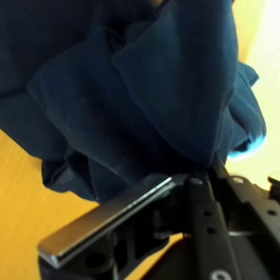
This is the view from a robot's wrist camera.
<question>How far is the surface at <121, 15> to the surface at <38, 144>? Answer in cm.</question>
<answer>approx 15.0 cm</answer>
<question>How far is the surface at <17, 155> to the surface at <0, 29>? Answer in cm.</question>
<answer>approx 13.0 cm</answer>
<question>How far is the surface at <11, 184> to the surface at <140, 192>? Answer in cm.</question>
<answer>approx 25.7 cm</answer>
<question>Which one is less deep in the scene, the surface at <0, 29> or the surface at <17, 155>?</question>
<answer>Looks like the surface at <0, 29>.</answer>
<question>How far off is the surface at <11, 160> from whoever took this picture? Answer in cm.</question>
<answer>31.1 cm from the camera.</answer>
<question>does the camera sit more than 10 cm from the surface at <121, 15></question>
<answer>yes</answer>
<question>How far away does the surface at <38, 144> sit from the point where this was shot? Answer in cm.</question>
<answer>Close to 29.2 cm.</answer>
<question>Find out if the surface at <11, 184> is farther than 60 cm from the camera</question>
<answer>no</answer>
